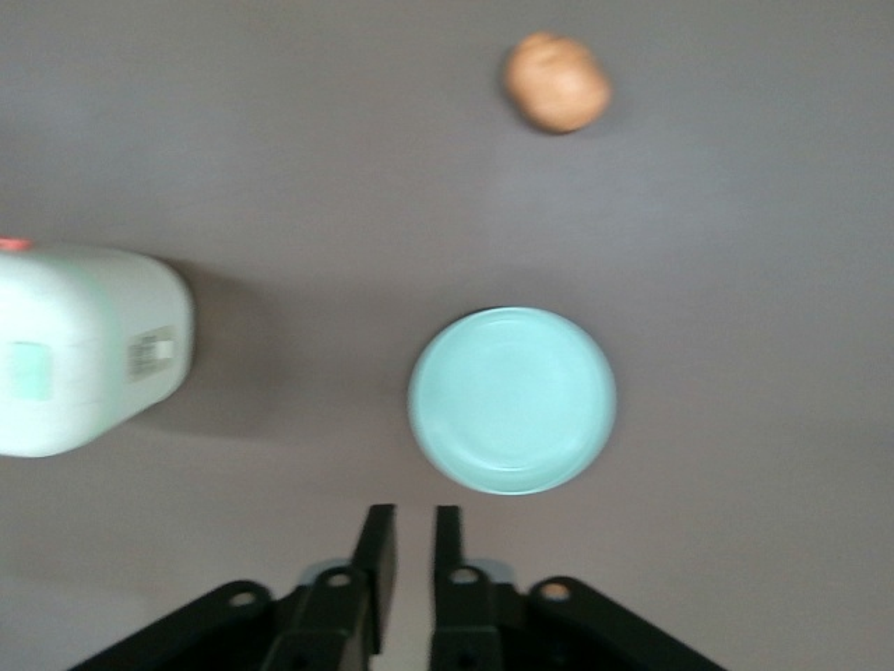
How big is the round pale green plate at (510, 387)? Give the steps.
Physical size ~ 21.2 cm
Opposite edges: (408, 401), (615, 401)
Size in the image = 615 - 408 = 207 px
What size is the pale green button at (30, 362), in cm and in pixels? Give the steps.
Physical size ~ 4.3 cm
Opposite edges: (30, 343), (30, 399)
Size in the image = 399 - 343 = 56 px
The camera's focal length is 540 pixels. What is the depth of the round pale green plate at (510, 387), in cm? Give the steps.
Distance from the camera = focal length * physical size / size in the image = 540 * 21.2 / 207 = 55.3 cm
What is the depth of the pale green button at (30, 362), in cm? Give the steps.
Distance from the camera = focal length * physical size / size in the image = 540 * 4.3 / 56 = 41.5 cm
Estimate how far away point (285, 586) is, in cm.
63.1
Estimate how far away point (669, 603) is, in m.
0.608
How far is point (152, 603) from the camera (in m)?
0.649
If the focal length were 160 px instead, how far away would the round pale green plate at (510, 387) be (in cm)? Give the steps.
Distance from the camera = focal length * physical size / size in the image = 160 * 21.2 / 207 = 16.4 cm
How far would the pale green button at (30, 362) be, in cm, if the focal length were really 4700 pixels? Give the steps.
Distance from the camera = focal length * physical size / size in the image = 4700 * 4.3 / 56 = 360.9 cm
